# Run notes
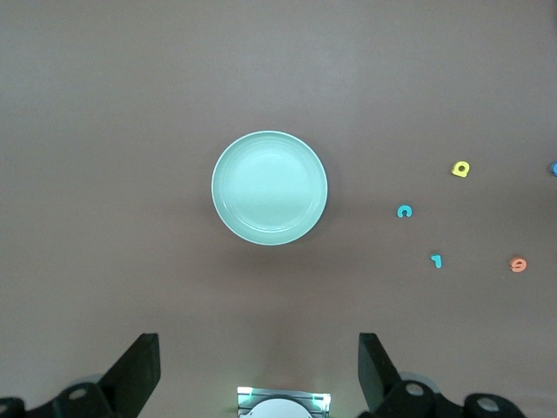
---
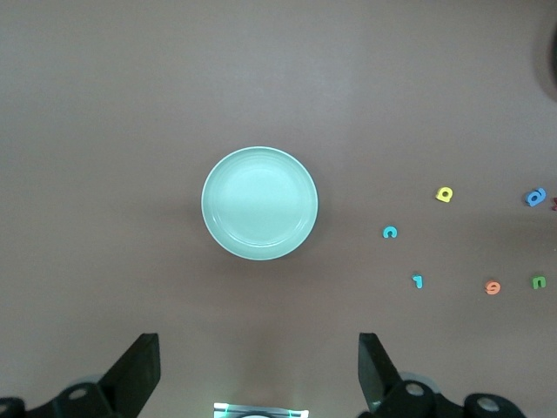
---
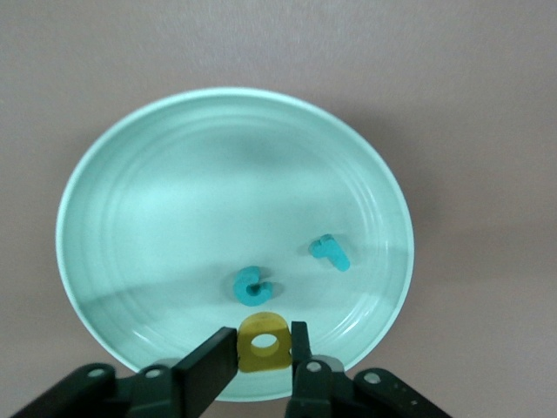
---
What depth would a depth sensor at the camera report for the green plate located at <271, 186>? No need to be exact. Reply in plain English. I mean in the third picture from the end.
It's 59 cm away.
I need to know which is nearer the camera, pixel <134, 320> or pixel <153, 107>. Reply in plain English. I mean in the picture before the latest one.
Pixel <153, 107>, by the look of it.
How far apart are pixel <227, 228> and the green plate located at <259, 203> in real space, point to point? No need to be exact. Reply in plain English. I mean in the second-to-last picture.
7 cm
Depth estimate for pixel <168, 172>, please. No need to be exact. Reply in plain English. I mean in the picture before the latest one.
It's roughly 59 cm from the lens.
